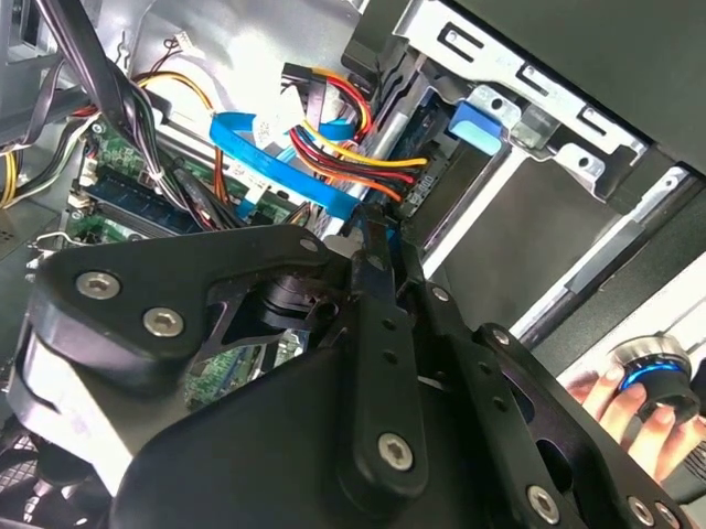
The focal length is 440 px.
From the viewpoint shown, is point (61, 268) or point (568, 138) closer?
point (61, 268)

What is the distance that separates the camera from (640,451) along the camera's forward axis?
35.0 centimetres

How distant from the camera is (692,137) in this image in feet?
0.395

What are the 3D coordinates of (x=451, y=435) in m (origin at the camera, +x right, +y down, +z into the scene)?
(0.019, 0.032, 0.080)

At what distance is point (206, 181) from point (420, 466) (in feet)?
0.915

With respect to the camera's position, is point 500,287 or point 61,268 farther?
point 500,287

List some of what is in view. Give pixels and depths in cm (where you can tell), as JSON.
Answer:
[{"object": "grey cage", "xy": [557, 137], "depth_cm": 14.1}, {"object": "flat blue wire", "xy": [284, 172]}]

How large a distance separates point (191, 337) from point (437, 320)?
6.5cm

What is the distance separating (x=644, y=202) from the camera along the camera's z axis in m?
0.139

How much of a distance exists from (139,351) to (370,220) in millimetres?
92

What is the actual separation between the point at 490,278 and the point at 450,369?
0.503ft

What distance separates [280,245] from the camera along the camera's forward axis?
0.104 metres

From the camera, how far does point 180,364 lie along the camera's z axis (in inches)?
2.62

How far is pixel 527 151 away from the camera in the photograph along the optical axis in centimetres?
14.4

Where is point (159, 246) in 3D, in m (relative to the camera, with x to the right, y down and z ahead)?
(-0.036, -0.003, 0.083)

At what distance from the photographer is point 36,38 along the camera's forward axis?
0.851 ft

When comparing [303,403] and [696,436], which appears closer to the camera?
[303,403]

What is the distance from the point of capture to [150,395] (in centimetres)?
6.7
